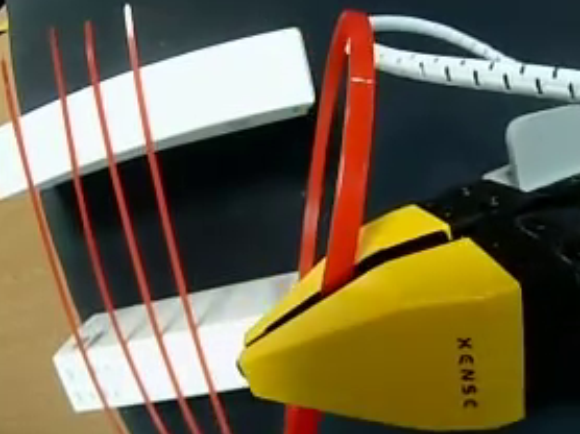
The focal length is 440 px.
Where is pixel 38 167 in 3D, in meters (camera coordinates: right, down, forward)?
(-0.207, -0.049, 0.326)

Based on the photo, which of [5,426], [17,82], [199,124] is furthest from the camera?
[5,426]

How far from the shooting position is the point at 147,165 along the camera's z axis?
0.437m

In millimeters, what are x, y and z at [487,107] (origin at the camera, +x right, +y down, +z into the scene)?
(209, -126, 435)

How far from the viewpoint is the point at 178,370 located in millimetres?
354

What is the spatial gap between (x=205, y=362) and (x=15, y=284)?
1.190 metres

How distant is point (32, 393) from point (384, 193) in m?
1.442

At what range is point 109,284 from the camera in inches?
17.80

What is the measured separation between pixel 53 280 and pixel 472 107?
1243mm

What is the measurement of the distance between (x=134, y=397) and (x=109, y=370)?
34 mm

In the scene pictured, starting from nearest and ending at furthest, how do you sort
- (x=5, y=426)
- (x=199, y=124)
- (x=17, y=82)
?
(x=199, y=124)
(x=17, y=82)
(x=5, y=426)

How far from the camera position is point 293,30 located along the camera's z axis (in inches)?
12.51

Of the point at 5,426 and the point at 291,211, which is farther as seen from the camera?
the point at 5,426

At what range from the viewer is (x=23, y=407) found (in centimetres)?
128.6

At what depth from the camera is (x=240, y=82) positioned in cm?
32.2

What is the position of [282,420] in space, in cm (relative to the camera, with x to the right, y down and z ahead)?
(-0.9, 23.8, 48.0)

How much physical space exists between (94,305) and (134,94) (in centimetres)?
25.4

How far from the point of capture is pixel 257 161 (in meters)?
0.439

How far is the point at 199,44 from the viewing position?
16.56 inches

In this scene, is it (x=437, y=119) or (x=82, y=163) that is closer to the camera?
(x=82, y=163)

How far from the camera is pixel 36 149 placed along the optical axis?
0.323 meters

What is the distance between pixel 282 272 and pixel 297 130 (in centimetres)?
14.6
